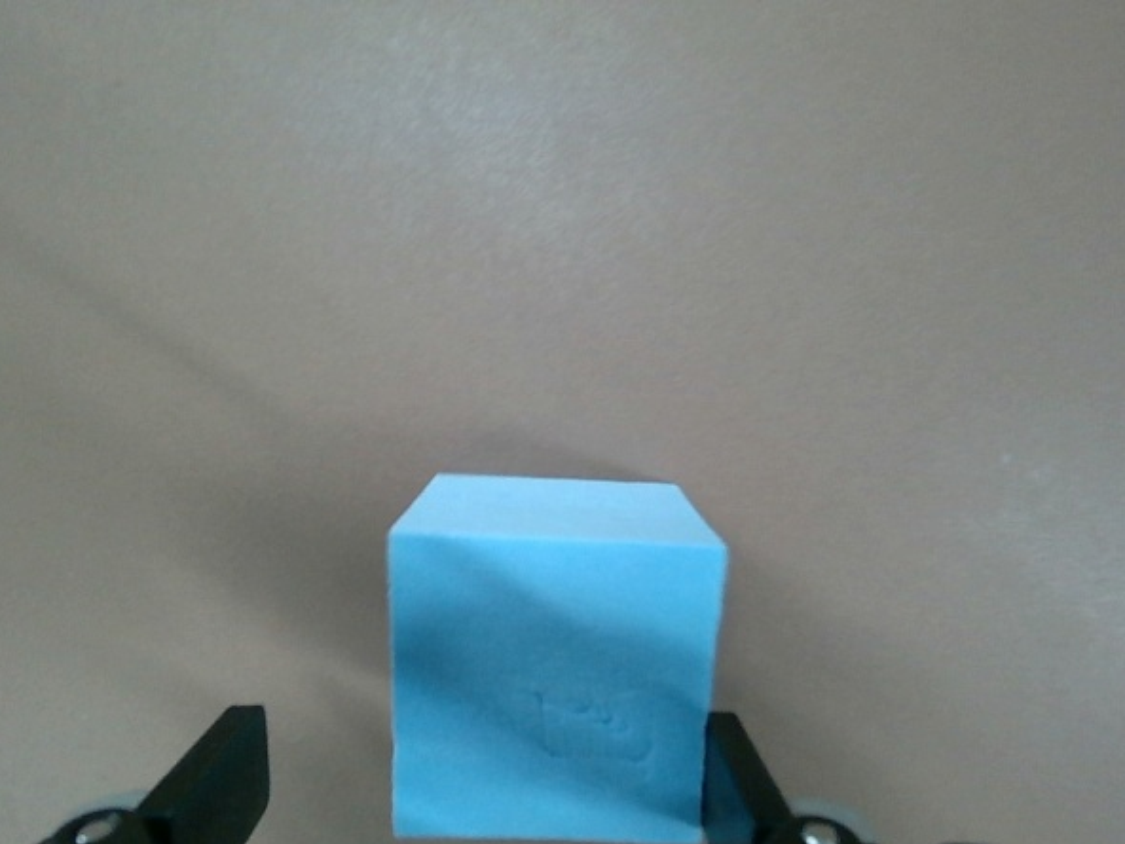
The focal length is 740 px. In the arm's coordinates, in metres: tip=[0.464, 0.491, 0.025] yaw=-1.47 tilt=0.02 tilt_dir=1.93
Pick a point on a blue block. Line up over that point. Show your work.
Blue block: pixel (553, 655)
Where the gripper would land: (489, 725)
Gap right in the image ≈ 0.014 m
Gap up in the image ≈ 0.028 m
Image right, in the arm's axes = (cos(yaw), sin(yaw)) = (cos(-1.47), sin(-1.47)) = (0.101, -0.995)
Image up, in the arm's axes = (-sin(yaw), cos(yaw)) = (0.995, 0.101)
Move = gap right × image right + gap up × image up = 0.014 × (0.101, -0.995) + 0.028 × (0.995, 0.101) = (0.029, -0.011) m
Goal = tip + move = (0.464, 0.491) + (0.029, -0.011) = (0.493, 0.480) m
Length of the move = √(0.029² + (-0.011)²) = 0.031 m
Lined up before the move (within 0.02 m)? 0.031 ≥ 0.02, so no
